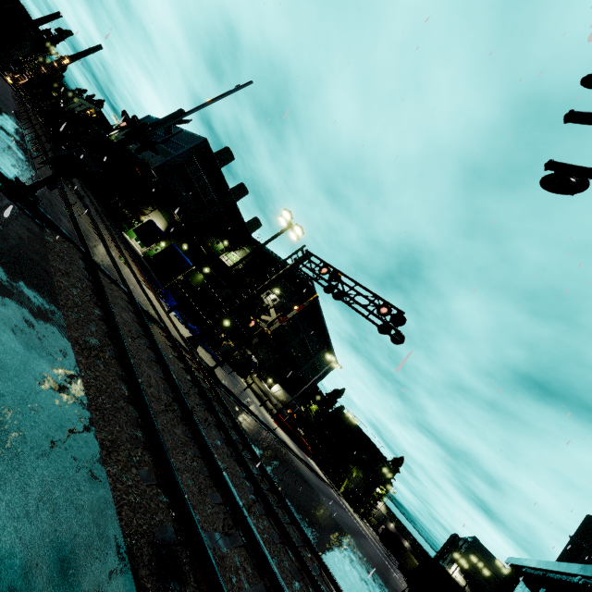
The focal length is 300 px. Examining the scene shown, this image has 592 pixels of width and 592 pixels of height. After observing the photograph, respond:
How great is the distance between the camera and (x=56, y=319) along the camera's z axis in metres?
5.25

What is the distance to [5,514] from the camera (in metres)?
2.27

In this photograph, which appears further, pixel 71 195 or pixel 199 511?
pixel 71 195

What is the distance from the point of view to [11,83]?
43.5 metres

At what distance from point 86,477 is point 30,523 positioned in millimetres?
902

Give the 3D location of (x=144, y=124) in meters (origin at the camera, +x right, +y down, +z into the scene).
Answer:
(-4.48, -5.09, 8.77)

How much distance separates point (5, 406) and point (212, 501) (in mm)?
3837

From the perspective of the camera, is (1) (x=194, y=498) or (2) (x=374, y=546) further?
(2) (x=374, y=546)

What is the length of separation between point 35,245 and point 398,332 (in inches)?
500

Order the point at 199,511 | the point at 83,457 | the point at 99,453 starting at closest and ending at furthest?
the point at 83,457 < the point at 99,453 < the point at 199,511

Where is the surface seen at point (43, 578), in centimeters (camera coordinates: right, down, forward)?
(-187, 209, 219)

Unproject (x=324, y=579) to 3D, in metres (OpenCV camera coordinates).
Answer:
(0.77, 7.78, 8.12)

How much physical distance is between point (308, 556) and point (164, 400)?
20.3ft

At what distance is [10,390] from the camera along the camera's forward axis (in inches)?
125

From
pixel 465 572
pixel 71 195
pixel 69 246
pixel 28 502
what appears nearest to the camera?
pixel 28 502

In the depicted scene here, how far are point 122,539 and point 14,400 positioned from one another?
1.85 meters

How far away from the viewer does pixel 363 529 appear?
153ft

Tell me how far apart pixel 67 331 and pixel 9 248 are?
205 cm

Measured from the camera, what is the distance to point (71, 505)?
285 cm

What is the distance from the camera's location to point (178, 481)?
424cm

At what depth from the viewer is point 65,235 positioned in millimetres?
8938

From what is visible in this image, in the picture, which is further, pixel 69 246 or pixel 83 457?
pixel 69 246

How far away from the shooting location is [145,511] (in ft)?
11.9
